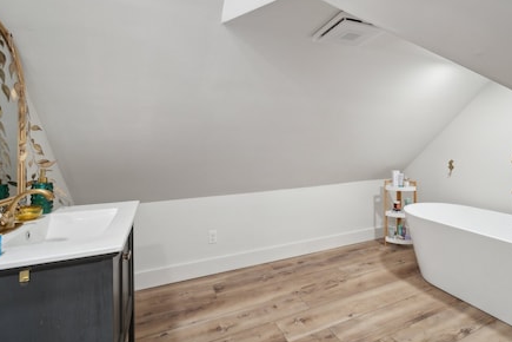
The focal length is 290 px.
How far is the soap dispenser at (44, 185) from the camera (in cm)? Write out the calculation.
Edges: (44, 168), (43, 213)
Actual size ≈ 24.5 cm
Size in the image = √((44 - 43)² + (213 - 168)²) = 45 px
Depth = focal length · actual size / size in the image = 290 · 24.5 / 45 = 157.9 cm
